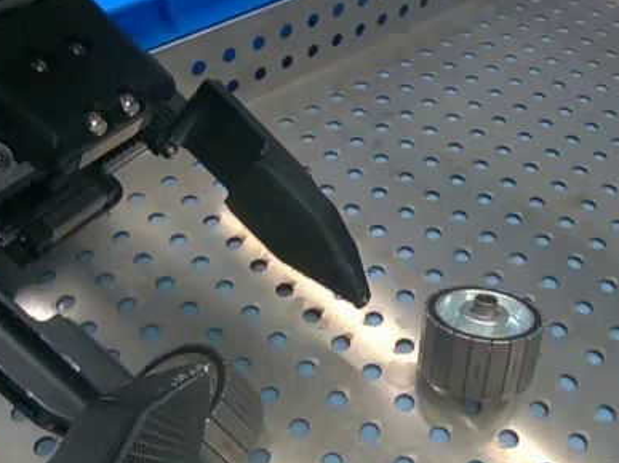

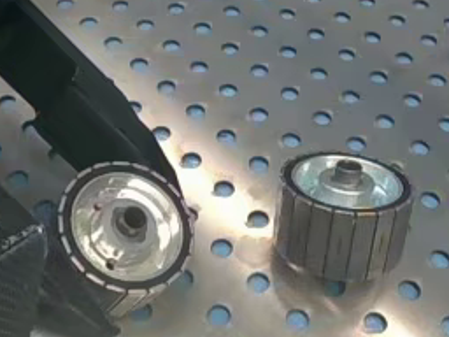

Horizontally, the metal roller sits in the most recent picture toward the right.
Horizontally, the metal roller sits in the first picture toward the right.
